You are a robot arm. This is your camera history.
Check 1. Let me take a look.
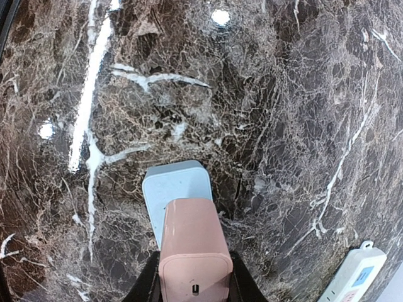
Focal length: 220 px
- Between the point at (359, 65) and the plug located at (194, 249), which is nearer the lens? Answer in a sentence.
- Checking the plug located at (194, 249) against the point at (359, 65), the one with less depth is the plug located at (194, 249).
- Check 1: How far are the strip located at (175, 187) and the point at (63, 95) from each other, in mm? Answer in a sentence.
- The estimated distance from the point at (63, 95) to the strip located at (175, 187) is 108 millimeters.
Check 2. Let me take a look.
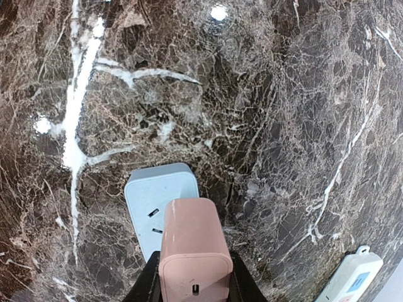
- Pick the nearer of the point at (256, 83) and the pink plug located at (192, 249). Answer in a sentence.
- Of the point at (256, 83) and the pink plug located at (192, 249), the camera is closer to the pink plug located at (192, 249).
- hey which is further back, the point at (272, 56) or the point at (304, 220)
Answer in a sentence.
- Of the point at (272, 56) and the point at (304, 220), the one farther from the camera is the point at (304, 220).
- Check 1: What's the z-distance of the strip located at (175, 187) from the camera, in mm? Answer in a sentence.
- Relative to the camera, the strip located at (175, 187) sits at a depth of 135 millimeters.
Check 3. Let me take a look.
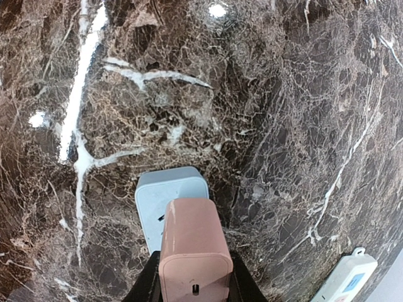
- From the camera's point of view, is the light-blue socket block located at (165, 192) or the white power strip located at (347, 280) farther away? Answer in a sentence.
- Comparing the white power strip located at (347, 280) with the light-blue socket block located at (165, 192), the object at greater depth is the white power strip.
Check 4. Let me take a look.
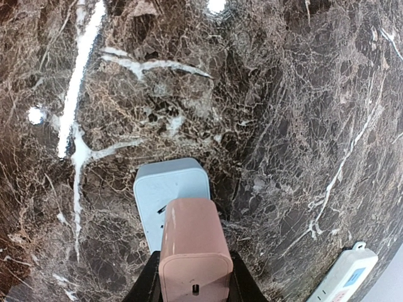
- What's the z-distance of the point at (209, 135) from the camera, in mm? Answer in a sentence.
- The estimated depth of the point at (209, 135) from the camera is 145 millimeters.
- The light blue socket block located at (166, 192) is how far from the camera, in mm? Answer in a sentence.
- Seen from the camera, the light blue socket block located at (166, 192) lies at a depth of 121 millimeters.
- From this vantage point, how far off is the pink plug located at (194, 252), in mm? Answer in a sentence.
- Relative to the camera, the pink plug located at (194, 252) sits at a depth of 69 millimeters.
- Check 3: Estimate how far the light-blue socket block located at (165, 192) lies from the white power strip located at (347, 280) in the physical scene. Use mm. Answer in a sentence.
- A straight line from the white power strip located at (347, 280) to the light-blue socket block located at (165, 192) would be 271 millimeters long.
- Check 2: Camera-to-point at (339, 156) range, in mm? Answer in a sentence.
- The distance between the camera and the point at (339, 156) comes out to 172 millimeters.
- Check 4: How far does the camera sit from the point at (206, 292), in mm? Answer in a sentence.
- The point at (206, 292) has a depth from the camera of 74 millimeters.
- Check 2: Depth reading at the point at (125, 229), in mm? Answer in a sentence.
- The z-distance from the camera to the point at (125, 229) is 154 millimeters.
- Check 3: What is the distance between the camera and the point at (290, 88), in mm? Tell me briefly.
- The depth at the point at (290, 88) is 149 millimeters.
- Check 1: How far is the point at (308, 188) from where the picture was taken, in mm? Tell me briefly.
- The depth of the point at (308, 188) is 183 millimeters.
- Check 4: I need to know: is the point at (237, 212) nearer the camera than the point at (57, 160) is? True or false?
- False
